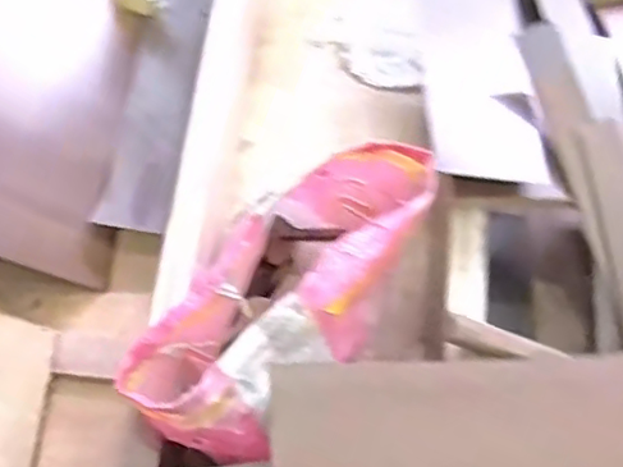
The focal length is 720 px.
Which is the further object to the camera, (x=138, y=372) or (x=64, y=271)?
(x=64, y=271)

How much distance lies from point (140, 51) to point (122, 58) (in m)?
0.034

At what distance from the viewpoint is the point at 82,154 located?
92.9cm

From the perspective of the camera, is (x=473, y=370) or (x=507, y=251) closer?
(x=473, y=370)

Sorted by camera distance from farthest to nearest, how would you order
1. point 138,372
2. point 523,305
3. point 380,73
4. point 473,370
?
point 380,73 > point 523,305 > point 473,370 > point 138,372

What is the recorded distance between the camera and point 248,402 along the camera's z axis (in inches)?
24.14

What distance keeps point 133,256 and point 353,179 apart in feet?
1.041

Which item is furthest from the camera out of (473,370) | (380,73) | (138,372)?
(380,73)

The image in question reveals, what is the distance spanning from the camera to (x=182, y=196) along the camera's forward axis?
2.520ft

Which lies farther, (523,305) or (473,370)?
(523,305)

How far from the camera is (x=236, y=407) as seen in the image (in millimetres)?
611

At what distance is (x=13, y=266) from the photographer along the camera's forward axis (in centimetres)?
88.7

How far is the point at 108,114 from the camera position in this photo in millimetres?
972

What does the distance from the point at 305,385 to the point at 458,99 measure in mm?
394

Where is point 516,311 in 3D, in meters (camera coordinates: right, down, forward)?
(0.232, 0.092, 0.835)

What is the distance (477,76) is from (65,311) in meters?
0.566

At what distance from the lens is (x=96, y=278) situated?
0.920m

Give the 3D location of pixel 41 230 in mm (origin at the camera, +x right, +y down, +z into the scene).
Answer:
(-335, -2, 885)

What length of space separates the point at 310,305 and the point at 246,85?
48.1 cm

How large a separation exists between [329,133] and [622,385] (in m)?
0.498

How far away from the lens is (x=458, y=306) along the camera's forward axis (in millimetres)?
729

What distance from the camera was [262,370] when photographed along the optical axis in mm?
621

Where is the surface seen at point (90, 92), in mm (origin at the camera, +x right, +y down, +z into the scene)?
(-291, -180, 966)
